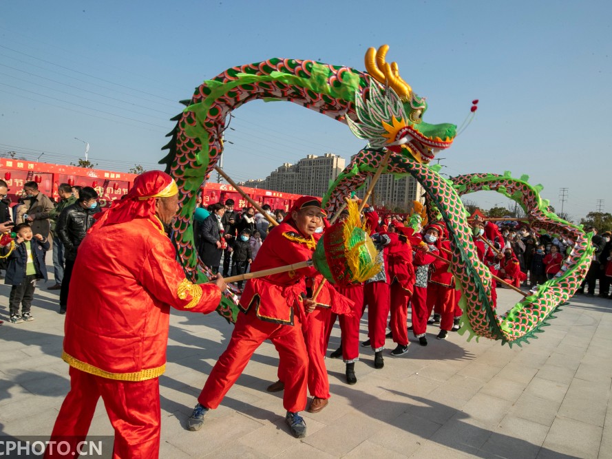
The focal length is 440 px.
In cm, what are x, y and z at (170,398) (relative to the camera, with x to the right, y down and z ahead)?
(-105, 131, 341)

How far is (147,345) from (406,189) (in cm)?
2864

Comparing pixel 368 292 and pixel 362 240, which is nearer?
pixel 362 240

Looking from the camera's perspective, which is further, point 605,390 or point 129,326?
point 605,390

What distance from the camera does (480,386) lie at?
4.24m

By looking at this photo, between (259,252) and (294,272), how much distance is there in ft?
1.17

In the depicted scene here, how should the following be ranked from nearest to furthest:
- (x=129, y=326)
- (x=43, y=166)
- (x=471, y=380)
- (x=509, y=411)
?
(x=129, y=326), (x=509, y=411), (x=471, y=380), (x=43, y=166)

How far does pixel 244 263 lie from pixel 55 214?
3.37m

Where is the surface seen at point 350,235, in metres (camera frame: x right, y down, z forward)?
(0.25, 0.03, 2.51)

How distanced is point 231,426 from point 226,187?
15.3 metres

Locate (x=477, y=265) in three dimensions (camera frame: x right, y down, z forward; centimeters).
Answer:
(147, 31, 385)

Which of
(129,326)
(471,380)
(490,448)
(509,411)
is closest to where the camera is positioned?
(129,326)

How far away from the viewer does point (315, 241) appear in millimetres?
3325

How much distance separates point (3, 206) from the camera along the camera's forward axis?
5206mm

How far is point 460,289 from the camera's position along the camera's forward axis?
3.93 m

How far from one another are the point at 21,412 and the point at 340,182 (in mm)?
4075

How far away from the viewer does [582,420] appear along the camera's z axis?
359cm

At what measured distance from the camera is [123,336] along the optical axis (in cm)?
200

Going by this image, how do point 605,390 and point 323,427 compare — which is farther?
point 605,390

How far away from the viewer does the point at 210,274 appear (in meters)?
4.94

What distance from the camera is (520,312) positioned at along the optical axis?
459 centimetres

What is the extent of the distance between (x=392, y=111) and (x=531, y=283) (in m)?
11.0

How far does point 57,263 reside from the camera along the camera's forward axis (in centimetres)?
699
